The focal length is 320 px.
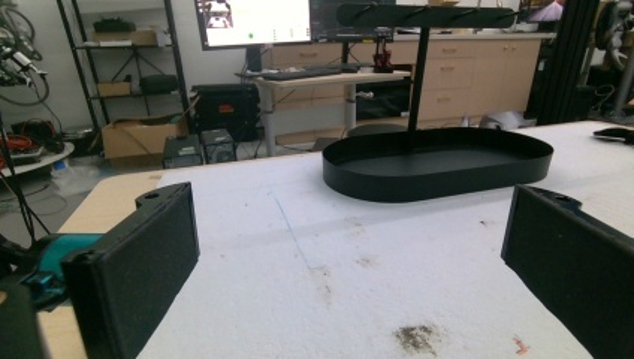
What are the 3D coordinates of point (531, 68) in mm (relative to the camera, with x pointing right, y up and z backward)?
(2023, 1036, -3006)

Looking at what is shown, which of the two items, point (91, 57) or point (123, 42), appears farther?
point (91, 57)

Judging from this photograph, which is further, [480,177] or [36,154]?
[36,154]

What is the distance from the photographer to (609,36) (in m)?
2.723

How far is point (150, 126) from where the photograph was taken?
2.352m

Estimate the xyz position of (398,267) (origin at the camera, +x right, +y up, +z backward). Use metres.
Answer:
(0.061, -0.065, -0.239)

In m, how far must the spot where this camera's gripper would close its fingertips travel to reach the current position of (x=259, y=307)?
0.128

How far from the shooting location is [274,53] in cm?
253.0

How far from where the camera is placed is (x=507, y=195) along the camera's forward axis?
34.3 cm

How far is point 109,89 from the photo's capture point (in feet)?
9.046

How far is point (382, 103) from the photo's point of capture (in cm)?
291.6

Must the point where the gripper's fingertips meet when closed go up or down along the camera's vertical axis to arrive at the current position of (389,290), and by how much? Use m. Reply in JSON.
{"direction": "down", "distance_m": 0.069}

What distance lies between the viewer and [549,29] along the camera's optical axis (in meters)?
3.131

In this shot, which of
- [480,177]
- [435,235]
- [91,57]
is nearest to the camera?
[435,235]

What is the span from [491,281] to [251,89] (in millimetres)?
2682

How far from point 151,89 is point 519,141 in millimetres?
3016

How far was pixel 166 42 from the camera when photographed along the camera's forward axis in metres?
2.776

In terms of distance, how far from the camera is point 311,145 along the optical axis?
107.23 inches

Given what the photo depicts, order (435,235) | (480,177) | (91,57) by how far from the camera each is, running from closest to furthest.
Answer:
1. (435,235)
2. (480,177)
3. (91,57)

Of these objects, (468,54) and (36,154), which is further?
(468,54)

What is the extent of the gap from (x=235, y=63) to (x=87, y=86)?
4.289 feet

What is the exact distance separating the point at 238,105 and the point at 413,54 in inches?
60.86

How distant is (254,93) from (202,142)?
1088 mm

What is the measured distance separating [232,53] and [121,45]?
900mm

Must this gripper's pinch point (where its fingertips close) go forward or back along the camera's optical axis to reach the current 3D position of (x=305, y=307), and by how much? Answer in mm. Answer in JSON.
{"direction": "forward", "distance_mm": 93}

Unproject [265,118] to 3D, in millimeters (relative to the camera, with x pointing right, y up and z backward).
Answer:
(-298, 354, -1925)

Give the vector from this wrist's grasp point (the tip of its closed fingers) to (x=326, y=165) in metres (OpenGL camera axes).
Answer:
(0.002, 0.022, -0.251)
